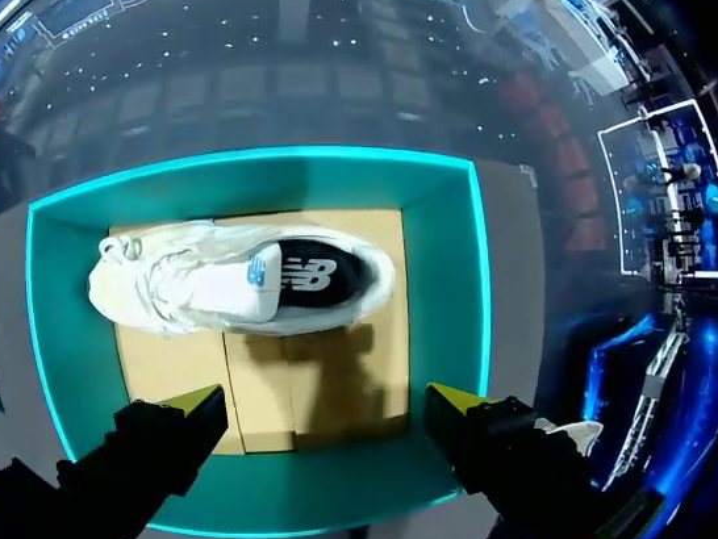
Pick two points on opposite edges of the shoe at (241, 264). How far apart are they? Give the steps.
Actual span ≈ 7.8 cm
Edges: (240, 331), (242, 226)
Span in the image = √((242 − 240)² + (331 − 226)²) = 105 px
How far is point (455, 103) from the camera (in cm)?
33.1
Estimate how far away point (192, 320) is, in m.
0.187
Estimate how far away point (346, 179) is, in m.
0.206
